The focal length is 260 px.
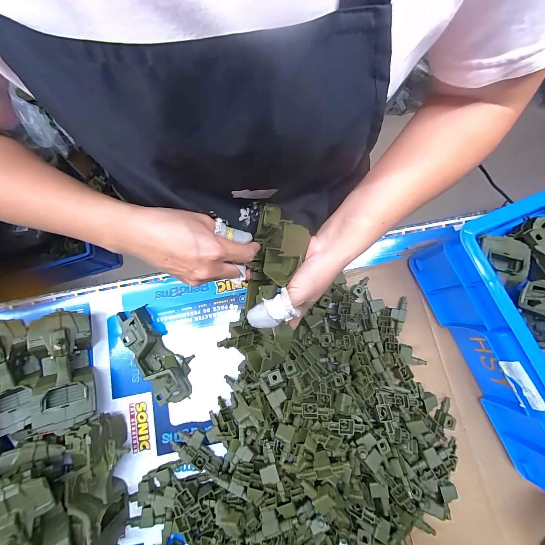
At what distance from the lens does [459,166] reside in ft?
0.793

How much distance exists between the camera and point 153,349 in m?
0.453

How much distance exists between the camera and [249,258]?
9.84 inches

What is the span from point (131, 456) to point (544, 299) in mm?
708

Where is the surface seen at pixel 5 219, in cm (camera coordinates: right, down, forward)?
(-23.5, -4.7, 22.5)

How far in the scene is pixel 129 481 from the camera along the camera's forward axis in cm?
42.4

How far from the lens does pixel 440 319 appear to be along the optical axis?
0.444 m

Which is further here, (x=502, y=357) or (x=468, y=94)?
(x=502, y=357)

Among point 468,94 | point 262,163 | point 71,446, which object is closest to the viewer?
point 262,163

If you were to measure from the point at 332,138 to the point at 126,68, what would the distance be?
11.9cm

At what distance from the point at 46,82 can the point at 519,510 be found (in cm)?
74.9

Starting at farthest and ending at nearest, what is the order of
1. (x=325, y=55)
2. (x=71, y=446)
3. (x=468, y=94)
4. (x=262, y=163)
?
(x=71, y=446) > (x=468, y=94) > (x=262, y=163) > (x=325, y=55)

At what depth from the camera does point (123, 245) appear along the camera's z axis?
22.4 centimetres

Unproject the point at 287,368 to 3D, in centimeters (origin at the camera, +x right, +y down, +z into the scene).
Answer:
(2.3, 14.0, 37.5)

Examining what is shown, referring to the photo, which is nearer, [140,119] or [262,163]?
[140,119]

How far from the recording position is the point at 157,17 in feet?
0.397

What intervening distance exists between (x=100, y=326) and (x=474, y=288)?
0.611 m

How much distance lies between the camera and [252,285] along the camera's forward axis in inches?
11.92

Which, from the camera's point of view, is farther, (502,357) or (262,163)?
(502,357)

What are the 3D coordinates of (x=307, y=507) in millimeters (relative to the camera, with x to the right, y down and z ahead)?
(47, 315, 344)

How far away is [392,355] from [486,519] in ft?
0.921

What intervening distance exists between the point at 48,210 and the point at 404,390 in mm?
509

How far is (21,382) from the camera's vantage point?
15.97 inches
